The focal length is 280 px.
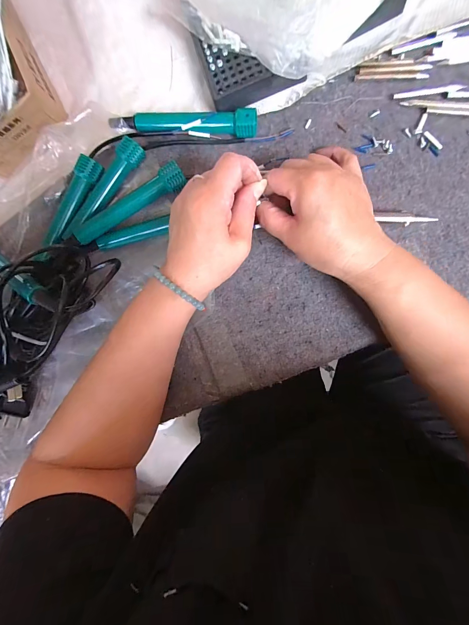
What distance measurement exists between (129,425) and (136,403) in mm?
20

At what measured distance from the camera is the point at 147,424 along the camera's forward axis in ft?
0.849

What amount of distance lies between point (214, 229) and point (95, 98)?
0.746 feet

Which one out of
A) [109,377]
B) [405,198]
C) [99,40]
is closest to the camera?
[109,377]

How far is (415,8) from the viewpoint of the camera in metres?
0.258

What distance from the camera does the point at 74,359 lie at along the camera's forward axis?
0.984 feet

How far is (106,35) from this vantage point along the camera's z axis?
0.989ft

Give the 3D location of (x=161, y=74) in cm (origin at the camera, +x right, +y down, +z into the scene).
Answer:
(-7.5, -24.6, 29.3)

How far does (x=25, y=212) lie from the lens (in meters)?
0.281

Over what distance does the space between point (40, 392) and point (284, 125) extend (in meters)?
0.369

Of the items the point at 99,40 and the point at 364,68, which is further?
the point at 99,40

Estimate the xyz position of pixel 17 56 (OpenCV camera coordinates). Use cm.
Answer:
(-19.8, -23.4, 26.0)

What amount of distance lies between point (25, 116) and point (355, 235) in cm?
31.6

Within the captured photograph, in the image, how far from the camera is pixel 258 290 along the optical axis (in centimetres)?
27.7

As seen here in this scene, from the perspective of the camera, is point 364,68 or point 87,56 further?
point 87,56

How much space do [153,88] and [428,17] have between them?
0.262 meters

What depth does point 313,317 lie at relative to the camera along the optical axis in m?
0.269

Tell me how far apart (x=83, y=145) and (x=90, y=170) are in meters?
0.027

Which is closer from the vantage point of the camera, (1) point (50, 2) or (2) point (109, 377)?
(2) point (109, 377)

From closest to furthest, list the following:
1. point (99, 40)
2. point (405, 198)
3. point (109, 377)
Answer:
point (109, 377), point (405, 198), point (99, 40)

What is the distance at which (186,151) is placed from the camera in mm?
290

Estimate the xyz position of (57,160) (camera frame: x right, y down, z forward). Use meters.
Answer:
(-0.174, -0.150, 0.279)

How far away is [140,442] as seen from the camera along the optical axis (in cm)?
26.2
